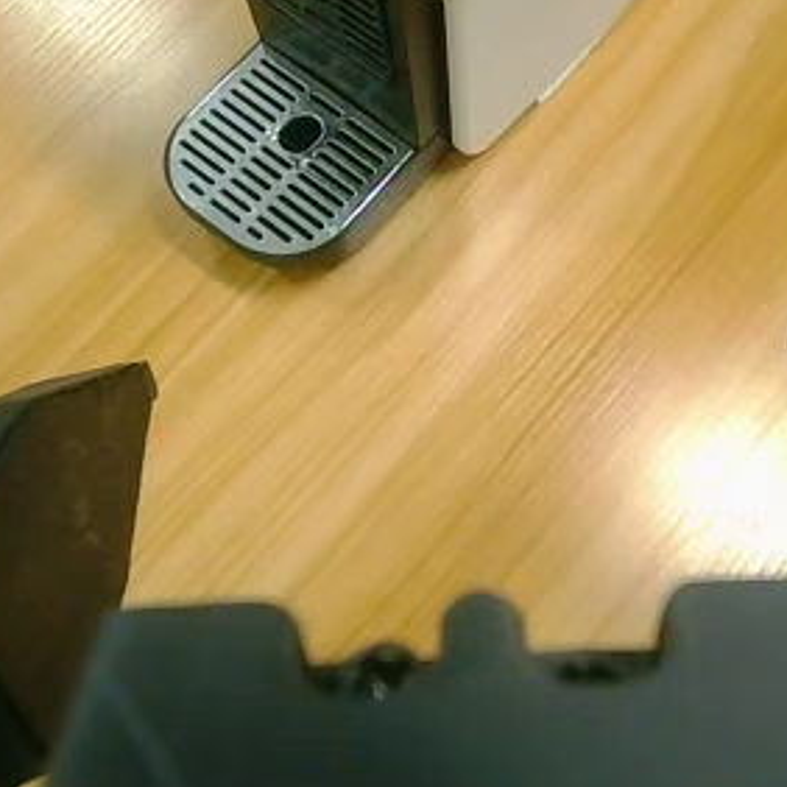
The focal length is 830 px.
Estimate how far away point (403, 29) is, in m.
0.27
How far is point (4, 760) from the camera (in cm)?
8.8
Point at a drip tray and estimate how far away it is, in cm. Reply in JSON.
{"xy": [277, 163], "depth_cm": 32.5}
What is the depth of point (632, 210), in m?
0.35
